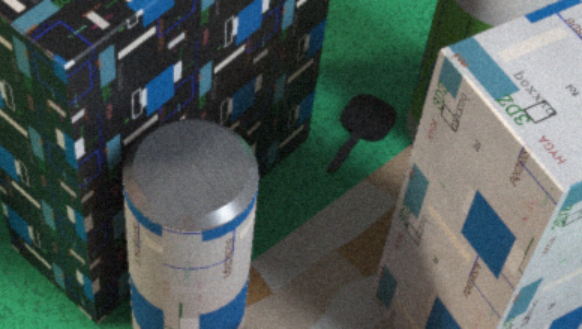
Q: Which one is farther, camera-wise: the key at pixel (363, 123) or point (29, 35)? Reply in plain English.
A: Between the key at pixel (363, 123) and point (29, 35), the object deeper in the scene is the key at pixel (363, 123).
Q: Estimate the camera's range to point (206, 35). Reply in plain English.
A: Measured from the camera, point (206, 35) is 45.1 centimetres away.
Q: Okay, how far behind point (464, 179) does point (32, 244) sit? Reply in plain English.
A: The extra depth of point (32, 244) over point (464, 179) is 9.8 centimetres.
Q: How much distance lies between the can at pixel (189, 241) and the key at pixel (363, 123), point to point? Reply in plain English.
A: The can at pixel (189, 241) and the key at pixel (363, 123) are 21.3 centimetres apart.
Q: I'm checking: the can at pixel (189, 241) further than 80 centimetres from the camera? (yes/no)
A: no
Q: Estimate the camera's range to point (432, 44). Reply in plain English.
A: The estimated depth of point (432, 44) from the camera is 56.3 centimetres.
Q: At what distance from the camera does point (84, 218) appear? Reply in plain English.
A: The photo places point (84, 218) at a depth of 46.2 centimetres.
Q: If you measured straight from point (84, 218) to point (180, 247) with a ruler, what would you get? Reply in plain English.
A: Point (84, 218) and point (180, 247) are 5.3 centimetres apart.
